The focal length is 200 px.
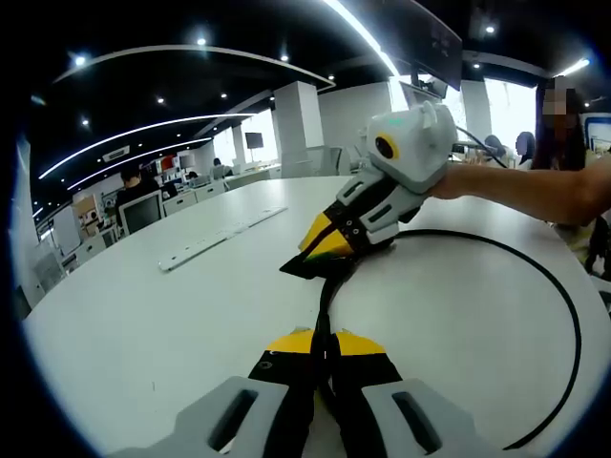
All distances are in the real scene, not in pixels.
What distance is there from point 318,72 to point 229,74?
1779mm

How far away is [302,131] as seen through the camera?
11.910 ft

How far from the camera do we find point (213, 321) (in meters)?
0.147

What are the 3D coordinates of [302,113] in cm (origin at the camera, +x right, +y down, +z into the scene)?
(-37.0, -244.1, 347.4)

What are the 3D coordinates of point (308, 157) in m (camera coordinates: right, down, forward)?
(-0.115, -0.753, 1.852)

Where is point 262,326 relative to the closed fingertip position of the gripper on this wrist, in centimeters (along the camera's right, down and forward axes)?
(-4.3, 2.0, 1.6)

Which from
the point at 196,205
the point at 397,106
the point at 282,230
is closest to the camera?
the point at 282,230

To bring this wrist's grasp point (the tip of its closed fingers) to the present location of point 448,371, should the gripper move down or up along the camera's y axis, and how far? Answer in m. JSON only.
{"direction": "down", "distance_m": 0.029}

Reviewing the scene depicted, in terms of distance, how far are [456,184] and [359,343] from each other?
0.213m

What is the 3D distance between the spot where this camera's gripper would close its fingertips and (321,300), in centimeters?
3.1

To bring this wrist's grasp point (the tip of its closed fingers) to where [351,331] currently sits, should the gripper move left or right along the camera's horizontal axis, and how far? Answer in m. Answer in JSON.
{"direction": "right", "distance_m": 0.024}

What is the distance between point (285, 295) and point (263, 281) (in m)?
0.035

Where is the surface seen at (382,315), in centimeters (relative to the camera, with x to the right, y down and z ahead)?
(4.5, 5.9, 13.6)

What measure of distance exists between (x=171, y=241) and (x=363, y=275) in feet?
1.338

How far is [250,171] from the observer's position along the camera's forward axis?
9.138 ft

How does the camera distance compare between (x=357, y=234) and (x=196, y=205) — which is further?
(x=196, y=205)

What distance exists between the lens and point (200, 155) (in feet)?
18.786

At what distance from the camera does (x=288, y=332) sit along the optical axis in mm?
133

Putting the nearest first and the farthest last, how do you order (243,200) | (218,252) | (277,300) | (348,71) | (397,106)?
(277,300), (218,252), (243,200), (348,71), (397,106)

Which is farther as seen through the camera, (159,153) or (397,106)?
(159,153)

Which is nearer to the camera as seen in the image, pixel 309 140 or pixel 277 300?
pixel 277 300

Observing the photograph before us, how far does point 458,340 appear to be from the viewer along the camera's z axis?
9.8 centimetres

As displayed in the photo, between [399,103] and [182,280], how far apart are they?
4.781m

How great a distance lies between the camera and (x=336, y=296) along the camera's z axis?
16.5 centimetres

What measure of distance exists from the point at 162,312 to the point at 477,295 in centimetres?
30.4

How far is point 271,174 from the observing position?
2.834m

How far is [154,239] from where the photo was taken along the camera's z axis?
0.407 meters
